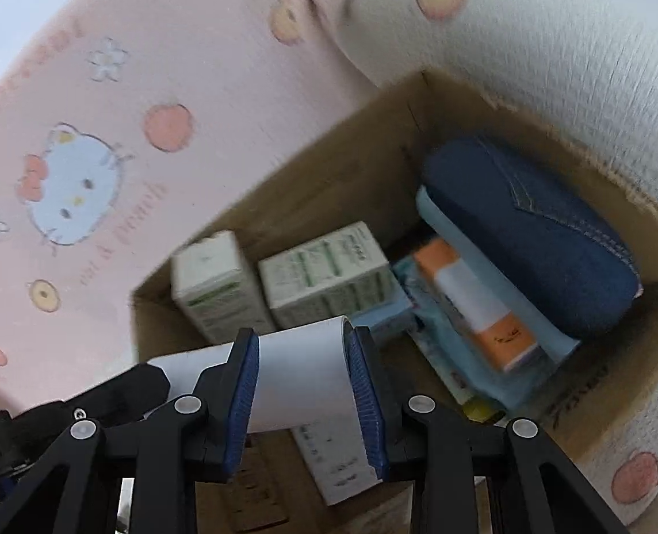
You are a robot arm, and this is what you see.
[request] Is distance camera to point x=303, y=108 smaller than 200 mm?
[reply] No
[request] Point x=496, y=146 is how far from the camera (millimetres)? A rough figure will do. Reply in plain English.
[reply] Close to 200 mm.
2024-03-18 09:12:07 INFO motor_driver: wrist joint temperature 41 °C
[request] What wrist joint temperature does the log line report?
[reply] The log line reports a wrist joint temperature of 41 °C.
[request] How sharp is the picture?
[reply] Somewhat soft and slightly blurry.
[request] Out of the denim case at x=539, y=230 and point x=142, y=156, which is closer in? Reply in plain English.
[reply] Pretty sure it's the denim case at x=539, y=230.
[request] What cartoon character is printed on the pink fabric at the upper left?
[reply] A white cat face with a bow, which looks like Hello Kitty, is printed on it.
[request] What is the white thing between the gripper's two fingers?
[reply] It is a smooth white cylinder that looks like a roll or tube.
